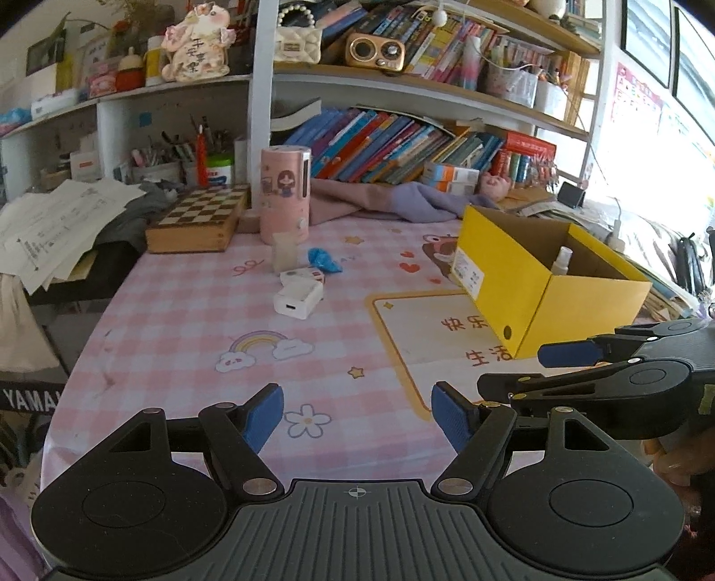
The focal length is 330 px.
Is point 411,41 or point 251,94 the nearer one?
point 251,94

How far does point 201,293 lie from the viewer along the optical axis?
41.6 cm

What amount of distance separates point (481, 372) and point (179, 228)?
492mm

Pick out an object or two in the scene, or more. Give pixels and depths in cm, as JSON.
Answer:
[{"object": "purple cloth", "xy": [402, 201], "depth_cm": 69.6}, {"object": "pink cylinder", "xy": [286, 195], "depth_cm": 50.0}, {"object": "wooden chessboard case", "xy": [199, 219], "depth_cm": 50.6}, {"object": "yellow cardboard box", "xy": [527, 286], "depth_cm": 34.2}, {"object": "translucent little box", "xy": [285, 253], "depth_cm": 45.3}, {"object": "small white spray bottle", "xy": [562, 260], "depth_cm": 37.8}]

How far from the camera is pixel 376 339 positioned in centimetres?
37.9

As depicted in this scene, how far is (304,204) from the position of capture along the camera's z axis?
0.526 metres

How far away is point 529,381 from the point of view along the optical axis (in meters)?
0.163

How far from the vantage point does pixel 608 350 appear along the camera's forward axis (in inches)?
6.90

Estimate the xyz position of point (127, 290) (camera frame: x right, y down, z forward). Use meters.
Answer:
(-0.338, -0.026, 0.402)

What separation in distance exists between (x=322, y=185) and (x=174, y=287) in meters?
0.383

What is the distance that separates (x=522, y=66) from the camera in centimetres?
59.3

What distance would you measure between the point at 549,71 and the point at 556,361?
0.959 metres

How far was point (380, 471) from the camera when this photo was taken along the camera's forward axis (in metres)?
0.249

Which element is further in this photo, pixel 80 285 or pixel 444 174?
pixel 444 174

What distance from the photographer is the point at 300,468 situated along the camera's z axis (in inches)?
9.54

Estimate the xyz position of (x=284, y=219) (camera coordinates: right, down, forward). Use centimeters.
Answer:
(-12.1, -14.5, 52.4)

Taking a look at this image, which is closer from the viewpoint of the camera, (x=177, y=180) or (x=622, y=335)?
(x=622, y=335)

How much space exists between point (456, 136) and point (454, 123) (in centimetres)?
9.8
